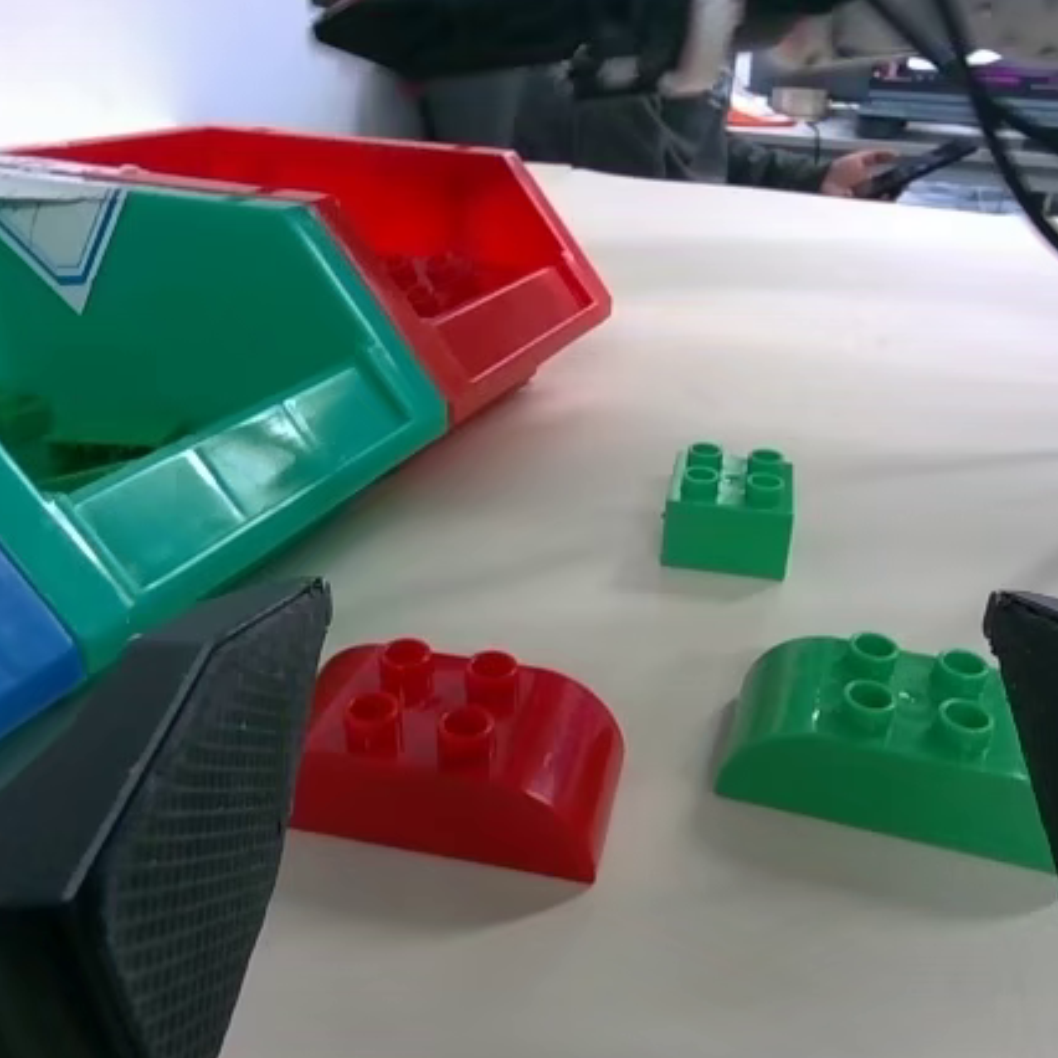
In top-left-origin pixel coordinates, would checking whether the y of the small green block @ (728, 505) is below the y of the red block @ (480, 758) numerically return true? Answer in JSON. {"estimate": "yes"}
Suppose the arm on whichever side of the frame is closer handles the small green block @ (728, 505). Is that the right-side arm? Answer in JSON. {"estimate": "yes"}
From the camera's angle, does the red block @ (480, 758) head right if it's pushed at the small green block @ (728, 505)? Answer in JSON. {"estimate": "yes"}
